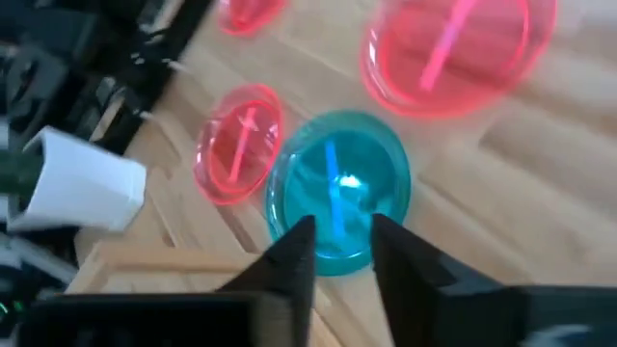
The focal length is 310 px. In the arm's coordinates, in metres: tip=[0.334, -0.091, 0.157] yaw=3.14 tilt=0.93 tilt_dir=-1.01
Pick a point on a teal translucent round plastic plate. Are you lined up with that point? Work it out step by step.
Teal translucent round plastic plate: pixel (336, 193)
Spot straight below the gripper: (455, 266)
Offset right in the image ≈ -0.095 m
Offset up in the image ≈ 0.074 m
Image right, in the arm's axes = (cos(yaw), sin(yaw)) = (cos(3.14), sin(3.14)) = (-1.000, 0.002)
Image up, in the arm's axes = (-sin(yaw), cos(yaw)) = (-0.002, -1.000)
Move = offset right × image right + offset up × image up = -0.095 × (-1.000, 0.002) + 0.074 × (-0.002, -1.000) = (0.095, -0.074) m
New position = tip + move = (0.334, -0.091) + (0.095, -0.074) = (0.429, -0.165) m
Distance to move = √(0.095² + (-0.074)²) = 0.120 m
Lined up (within 0.02 m)? 0.120 ≥ 0.02, so no
